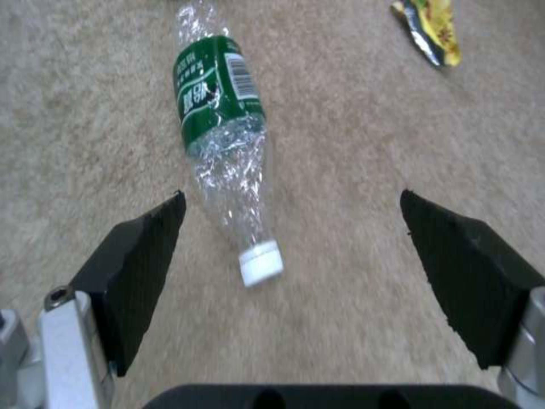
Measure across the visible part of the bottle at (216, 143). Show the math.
Actual size ≈ 6.1 cm
Opposite edges: (185, 149), (266, 135)
Size in the image = √((266 − 185)² + (149 − 135)²) = 82 px
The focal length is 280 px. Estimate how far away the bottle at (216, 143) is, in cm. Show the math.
Distance = focal length × actual size / size in the image = 280 × 6.1 / 82 = 20.8 cm
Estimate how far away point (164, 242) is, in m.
0.108
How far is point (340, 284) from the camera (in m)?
0.222
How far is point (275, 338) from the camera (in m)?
0.196
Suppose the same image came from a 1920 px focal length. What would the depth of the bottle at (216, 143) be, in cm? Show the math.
Distance = focal length × actual size / size in the image = 1920 × 6.1 / 82 = 142.8 cm
